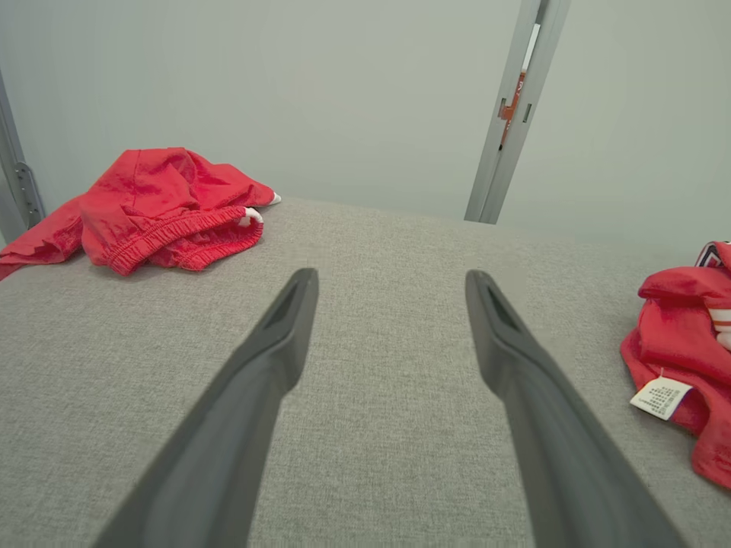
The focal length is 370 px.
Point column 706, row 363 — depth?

That's 23.5 cm.

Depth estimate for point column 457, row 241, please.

Point column 457, row 241 sits about 42.2 cm away.

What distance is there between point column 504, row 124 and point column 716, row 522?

About 67.8 cm.

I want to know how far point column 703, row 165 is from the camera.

About 71.7 cm.

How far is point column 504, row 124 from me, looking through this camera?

I'd say 70.7 cm.

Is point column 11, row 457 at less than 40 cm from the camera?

yes

